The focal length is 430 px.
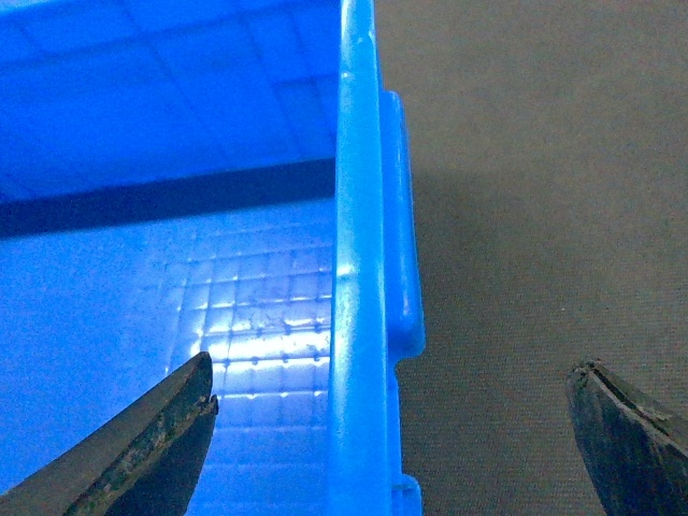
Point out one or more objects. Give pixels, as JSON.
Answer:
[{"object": "box", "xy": [161, 161]}]

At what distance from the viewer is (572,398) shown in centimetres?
9.9

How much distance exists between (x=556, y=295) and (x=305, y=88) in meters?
0.210

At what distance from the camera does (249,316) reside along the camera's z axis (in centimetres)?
30.6

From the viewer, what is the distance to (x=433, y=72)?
0.420 metres

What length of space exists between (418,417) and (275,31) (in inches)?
9.43

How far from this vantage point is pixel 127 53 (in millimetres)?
258

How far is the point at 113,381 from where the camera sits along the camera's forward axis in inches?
11.75

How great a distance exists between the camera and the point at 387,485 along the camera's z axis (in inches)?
3.71

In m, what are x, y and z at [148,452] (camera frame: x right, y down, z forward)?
(-0.034, 0.032, 0.073)

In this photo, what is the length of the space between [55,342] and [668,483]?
0.375 m

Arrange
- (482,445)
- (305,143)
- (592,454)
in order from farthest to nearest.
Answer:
(305,143) → (482,445) → (592,454)

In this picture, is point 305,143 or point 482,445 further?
point 305,143

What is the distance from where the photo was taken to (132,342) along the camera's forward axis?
314mm

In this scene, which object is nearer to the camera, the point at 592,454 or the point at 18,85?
the point at 592,454

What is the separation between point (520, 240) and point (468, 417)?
5.13 inches

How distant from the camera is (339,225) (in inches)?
4.96

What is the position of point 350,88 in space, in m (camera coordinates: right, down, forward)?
(-0.001, -0.065, 0.158)
